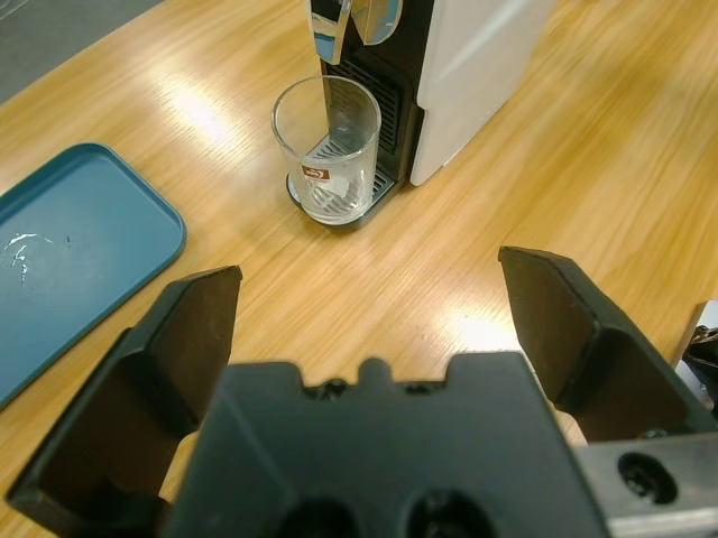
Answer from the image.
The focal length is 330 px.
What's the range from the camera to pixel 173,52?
382 mm

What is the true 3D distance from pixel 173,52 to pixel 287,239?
285 mm

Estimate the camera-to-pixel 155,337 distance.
74 mm

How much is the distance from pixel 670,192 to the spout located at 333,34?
374 mm

